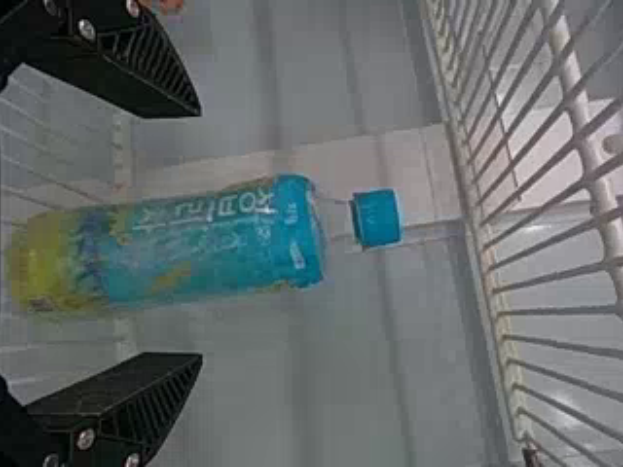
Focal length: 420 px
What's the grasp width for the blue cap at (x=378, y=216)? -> 27 mm
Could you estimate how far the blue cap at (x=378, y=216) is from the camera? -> 228 mm
